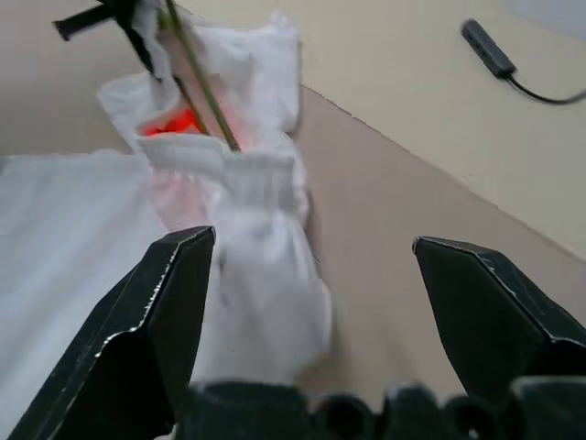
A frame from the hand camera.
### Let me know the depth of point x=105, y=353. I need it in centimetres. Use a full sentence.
In camera coordinates, point x=105, y=353 has a depth of 5.5 centimetres.

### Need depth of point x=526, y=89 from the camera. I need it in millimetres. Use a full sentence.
Point x=526, y=89 lies at roughly 381 millimetres from the camera.

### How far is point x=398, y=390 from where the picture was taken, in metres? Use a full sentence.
Point x=398, y=390 lies at roughly 0.059 metres from the camera.

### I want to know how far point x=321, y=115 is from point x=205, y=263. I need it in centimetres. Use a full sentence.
The distance of point x=321, y=115 from point x=205, y=263 is about 30.2 centimetres.

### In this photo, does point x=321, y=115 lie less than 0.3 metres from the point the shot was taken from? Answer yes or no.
no

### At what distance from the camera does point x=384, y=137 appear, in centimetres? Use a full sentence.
The range from the camera to point x=384, y=137 is 34.4 centimetres.

